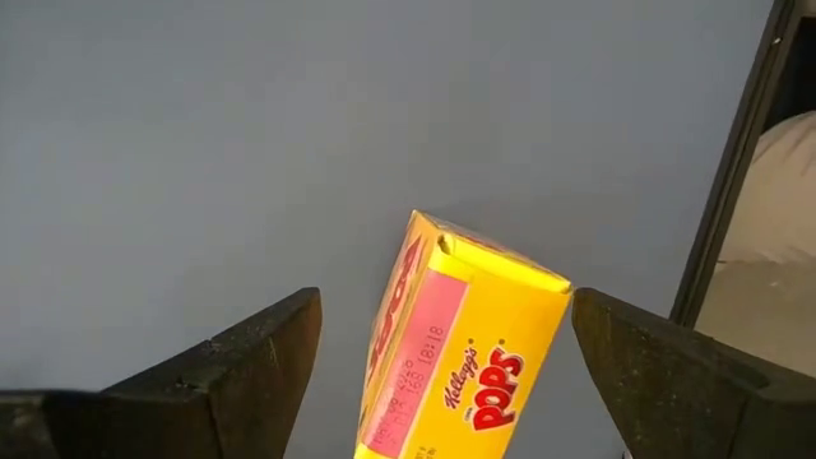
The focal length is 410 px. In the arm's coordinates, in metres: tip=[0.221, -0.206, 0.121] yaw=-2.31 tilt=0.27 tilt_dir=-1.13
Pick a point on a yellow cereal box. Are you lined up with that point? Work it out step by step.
Yellow cereal box: at (474, 305)
Where the gripper would land: (449, 303)
Gap right in the image ≈ 0.007 m
Gap up in the image ≈ 0.000 m
Image right, in the arm's axes = (cos(yaw), sin(yaw)) = (cos(-2.31), sin(-2.31)) = (-0.674, -0.739)
Image up, in the arm's axes = (-sin(yaw), cos(yaw)) = (0.739, -0.674)
Move = gap right · image right + gap up · image up = 0.007 · (-0.674, -0.739) + 0.000 · (0.739, -0.674) = (-0.005, -0.005) m
Target = tip + move = (0.221, -0.206) + (-0.005, -0.005) = (0.216, -0.211) m
Length of the move = √((-0.005)² + (-0.005)²) = 0.007 m
Lined up (within 0.02 m)? 0.007 < 0.02, so yes
